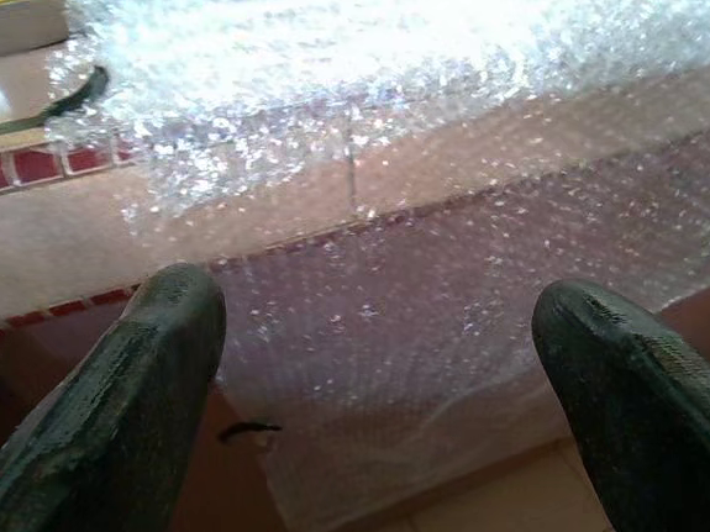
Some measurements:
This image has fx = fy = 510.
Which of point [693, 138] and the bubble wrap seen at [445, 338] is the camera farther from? bubble wrap seen at [445, 338]
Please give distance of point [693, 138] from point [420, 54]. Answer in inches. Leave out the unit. 7.4
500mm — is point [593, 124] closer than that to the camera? yep
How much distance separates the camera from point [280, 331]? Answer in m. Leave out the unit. 0.311
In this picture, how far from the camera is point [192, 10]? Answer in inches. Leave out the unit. 9.8
